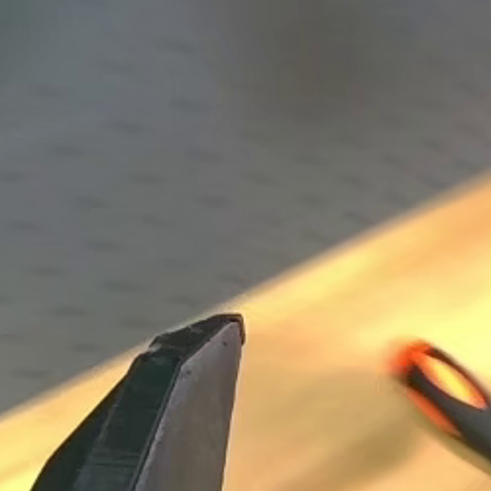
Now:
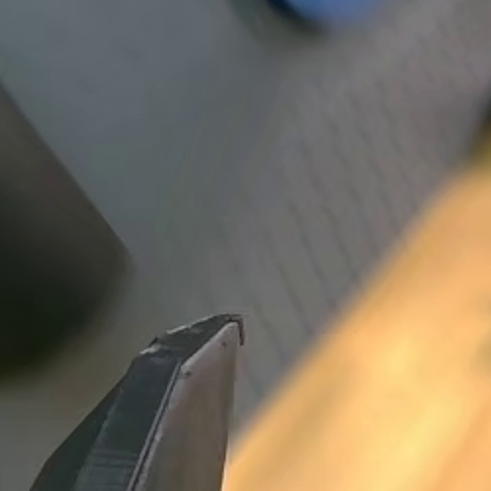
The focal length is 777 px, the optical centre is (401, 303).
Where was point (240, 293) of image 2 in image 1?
[467, 71]
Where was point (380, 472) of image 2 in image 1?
out of view
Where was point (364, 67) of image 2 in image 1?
out of view
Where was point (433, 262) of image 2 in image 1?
out of view
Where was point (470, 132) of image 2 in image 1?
out of view
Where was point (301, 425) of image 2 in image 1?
[463, 234]
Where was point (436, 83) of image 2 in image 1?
out of view
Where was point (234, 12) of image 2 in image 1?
out of view
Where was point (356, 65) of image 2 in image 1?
out of view
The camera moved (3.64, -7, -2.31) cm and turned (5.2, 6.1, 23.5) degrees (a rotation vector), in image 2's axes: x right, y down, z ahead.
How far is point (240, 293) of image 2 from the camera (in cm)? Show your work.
Same point in image 1: (467, 71)
Lens distortion: small
Without the rotation = (467, 71) rotated by (-5.2, -6.1, -23.5) degrees = (304, 153)
Parallax in y = 153 - 293 = -140 px
Pixels from centre = 153 - 303 = -150 px
Depth = (focal length × move down - pixels from centre × move ahead) / parallax = (777 × (-7) - (-150) × (-2.31)) / (-140) = (-5439 - 346.5) / (-140) = -5785.5 / (-140) = 41.3 cm
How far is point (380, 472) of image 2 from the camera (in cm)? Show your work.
Same point in image 1: out of view, so can't triangulate
Depth by eye ≈ 40.1 cm
